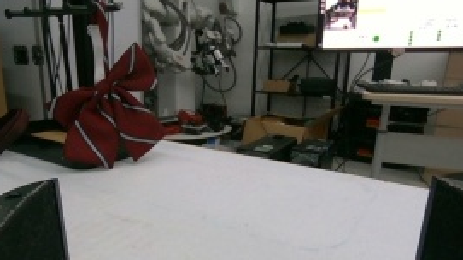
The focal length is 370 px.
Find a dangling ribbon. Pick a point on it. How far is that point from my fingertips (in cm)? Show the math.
Where the fingertips would meet: pixel (231, 198), depth ≈ 11.2 cm
Dangling ribbon: pixel (106, 122), depth ≈ 44.0 cm
Ahead = object depth - fingertip depth = 44.0 - 11.2 = 32.8 cm
Right of the fingertips ≈ -12.1 cm
Down from the fingertips ≈ -7.1 cm
Straight-line distance = √(ahead² + right² + down²) = √(32.8² + (-12.1)² + (-7.1)²) = 35.7 cm
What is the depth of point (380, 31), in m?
1.549
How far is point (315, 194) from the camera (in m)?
0.374
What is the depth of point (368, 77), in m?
2.865
